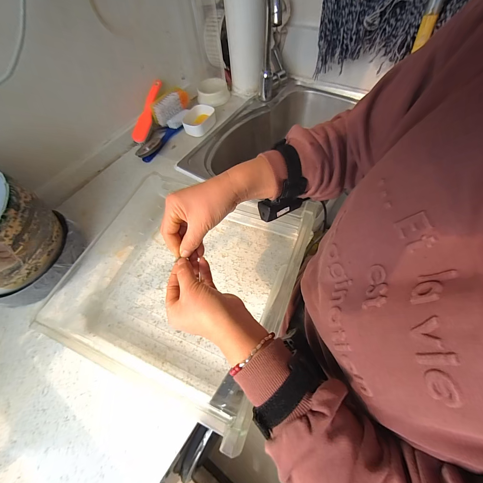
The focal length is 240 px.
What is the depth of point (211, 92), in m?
0.77
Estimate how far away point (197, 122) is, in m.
0.70
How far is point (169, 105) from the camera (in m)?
0.70
